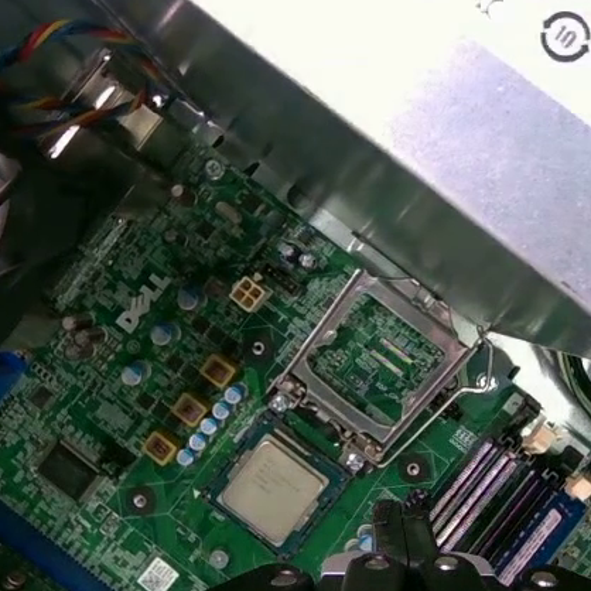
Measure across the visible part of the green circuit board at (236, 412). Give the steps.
True size ≈ 15.8 cm
Edges: (110, 587), (349, 257)
Apparent size = √((349 − 110)² + (587 − 257)²) = 407 px
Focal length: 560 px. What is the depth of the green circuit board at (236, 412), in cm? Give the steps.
Distance = focal length × true size ÷ apparent size = 560 × 15.8 ÷ 407 = 21.7 cm
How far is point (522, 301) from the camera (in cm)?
10.2
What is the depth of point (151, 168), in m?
0.194
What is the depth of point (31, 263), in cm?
16.0
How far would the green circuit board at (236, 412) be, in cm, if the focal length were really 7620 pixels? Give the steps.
Distance = focal length × true size ÷ apparent size = 7620 × 15.8 ÷ 407 = 295.8 cm
